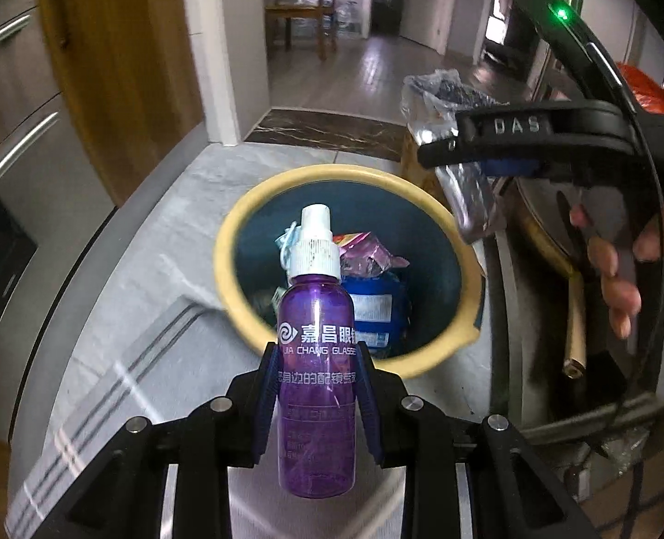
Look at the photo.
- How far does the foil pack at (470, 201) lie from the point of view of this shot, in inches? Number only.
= 6.8
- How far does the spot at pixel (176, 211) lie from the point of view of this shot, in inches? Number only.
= 25.2
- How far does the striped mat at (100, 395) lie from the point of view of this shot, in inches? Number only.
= 7.4
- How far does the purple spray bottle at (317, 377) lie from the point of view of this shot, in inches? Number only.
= 3.9
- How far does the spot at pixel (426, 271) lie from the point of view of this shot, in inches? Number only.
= 13.7
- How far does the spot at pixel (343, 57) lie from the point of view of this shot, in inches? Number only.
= 63.2
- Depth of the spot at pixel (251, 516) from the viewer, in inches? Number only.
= 6.1
